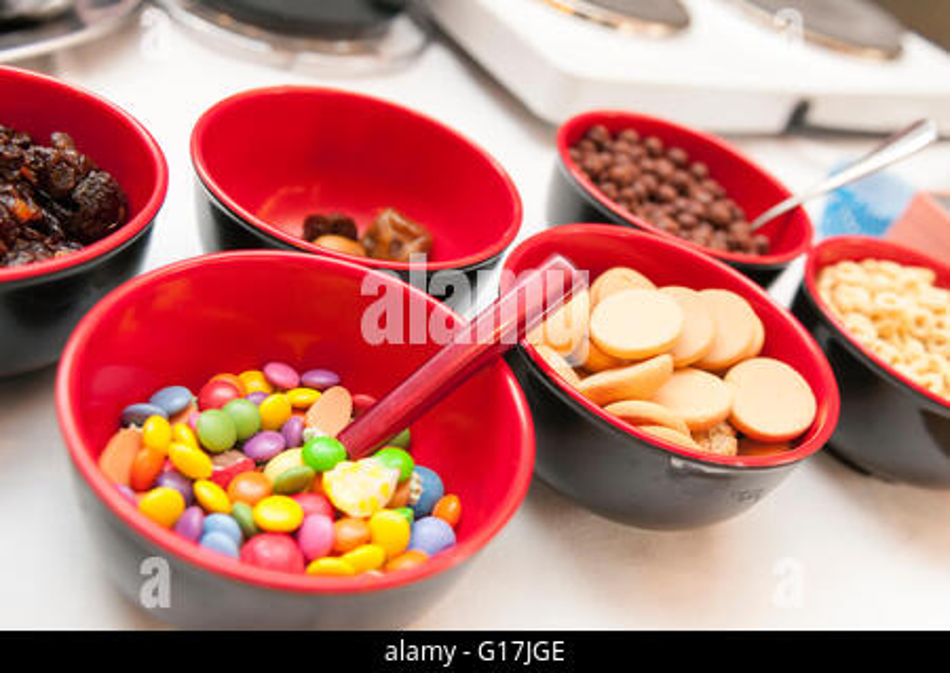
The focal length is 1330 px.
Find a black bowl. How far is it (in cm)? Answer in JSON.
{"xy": [630, 452], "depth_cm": 37.2}
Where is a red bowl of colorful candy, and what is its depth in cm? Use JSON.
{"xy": [264, 446], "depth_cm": 37.7}
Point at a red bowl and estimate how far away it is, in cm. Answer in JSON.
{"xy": [239, 340], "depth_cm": 40.4}
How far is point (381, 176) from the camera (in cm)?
50.6
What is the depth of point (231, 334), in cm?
40.0
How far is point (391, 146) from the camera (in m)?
0.50
